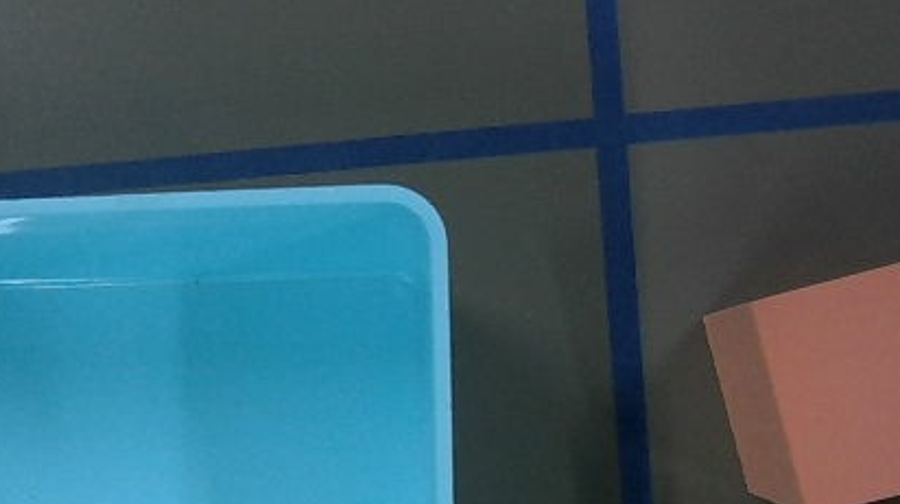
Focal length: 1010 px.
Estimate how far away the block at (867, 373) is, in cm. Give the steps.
True span ~ 6.1 cm
Edge pixels: (842, 277), (899, 495)
Span in the image = sqrt((899 - 842)**2 + (495 - 277)**2) = 225 px
Depth = focal length * true span / span in the image = 1010 * 6.1 / 225 = 27.4 cm
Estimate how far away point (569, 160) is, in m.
0.343
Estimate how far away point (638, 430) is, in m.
0.340
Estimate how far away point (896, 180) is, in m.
0.332
